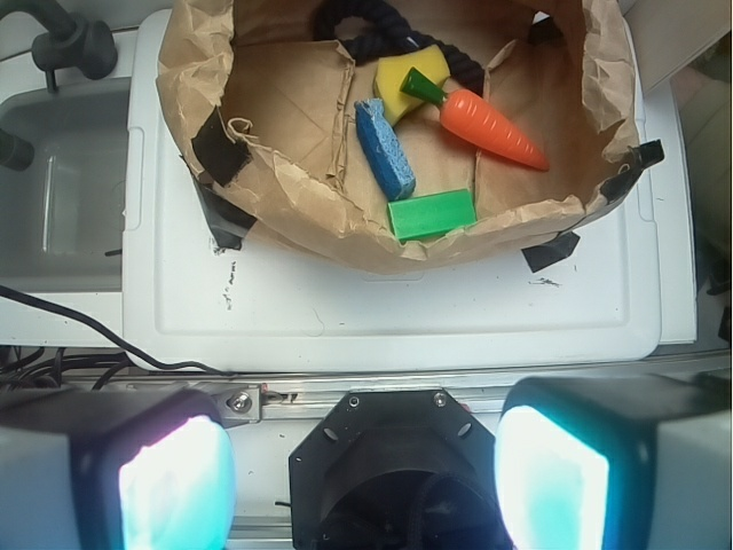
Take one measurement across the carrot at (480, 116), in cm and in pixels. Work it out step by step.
True size ~ 2.8 cm
Endpoints: (466, 140), (488, 103)
Apparent size = sqrt((488 - 466)**2 + (140 - 103)**2) = 43 px
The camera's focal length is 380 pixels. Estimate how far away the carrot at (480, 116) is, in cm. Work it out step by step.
Depth = focal length * true size / apparent size = 380 * 2.8 / 43 = 24.7 cm
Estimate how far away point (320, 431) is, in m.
0.259
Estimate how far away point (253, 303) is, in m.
0.280
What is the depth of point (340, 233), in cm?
16.0
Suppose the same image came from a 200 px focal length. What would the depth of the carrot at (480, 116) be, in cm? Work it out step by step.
Depth = focal length * true size / apparent size = 200 * 2.8 / 43 = 13.0 cm
